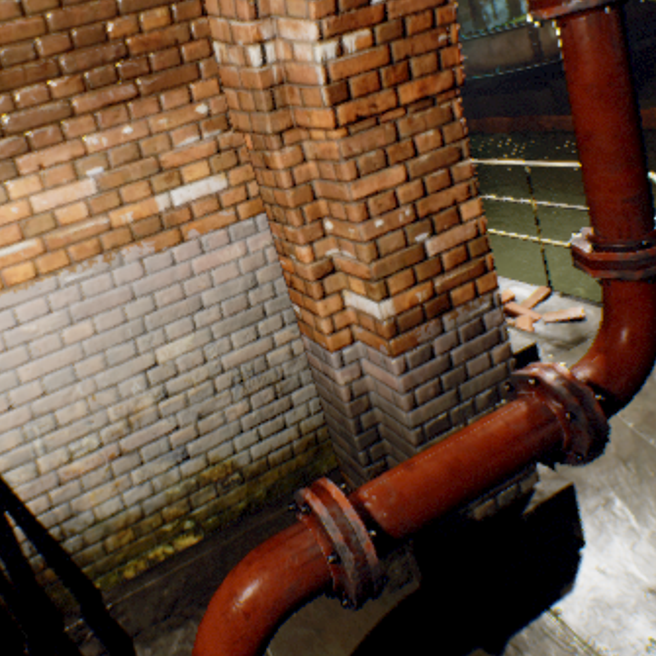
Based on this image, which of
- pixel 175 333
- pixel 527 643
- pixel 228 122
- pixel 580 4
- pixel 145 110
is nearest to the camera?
pixel 580 4

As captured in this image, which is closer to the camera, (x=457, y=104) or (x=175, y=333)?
(x=457, y=104)

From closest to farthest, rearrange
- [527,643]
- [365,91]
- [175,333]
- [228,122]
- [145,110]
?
[365,91]
[145,110]
[228,122]
[175,333]
[527,643]

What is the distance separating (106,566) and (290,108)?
8.12 feet

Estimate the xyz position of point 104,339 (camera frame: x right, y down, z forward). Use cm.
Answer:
(-109, 5, 300)

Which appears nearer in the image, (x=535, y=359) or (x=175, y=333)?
(x=175, y=333)

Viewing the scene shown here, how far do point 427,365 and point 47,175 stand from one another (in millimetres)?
1956

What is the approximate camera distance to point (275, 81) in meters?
2.59

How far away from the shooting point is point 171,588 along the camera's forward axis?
11.3 feet

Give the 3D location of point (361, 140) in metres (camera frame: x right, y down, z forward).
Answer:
(0.14, -0.81, 2.61)

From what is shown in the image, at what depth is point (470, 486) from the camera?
94.1 inches

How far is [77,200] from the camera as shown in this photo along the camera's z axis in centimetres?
272

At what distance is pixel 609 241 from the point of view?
2542 mm

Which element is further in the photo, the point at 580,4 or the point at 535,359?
the point at 535,359

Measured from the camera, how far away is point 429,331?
305 centimetres

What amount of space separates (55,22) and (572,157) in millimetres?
17714

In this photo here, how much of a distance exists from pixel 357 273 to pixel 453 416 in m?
0.86

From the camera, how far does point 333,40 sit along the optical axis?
235 centimetres

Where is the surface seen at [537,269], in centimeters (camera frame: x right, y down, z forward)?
(597, -187, 1912)

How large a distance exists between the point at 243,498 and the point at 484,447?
1.66m

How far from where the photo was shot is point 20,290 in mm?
2730

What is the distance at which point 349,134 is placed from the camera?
258 centimetres

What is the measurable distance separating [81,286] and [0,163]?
2.23 feet
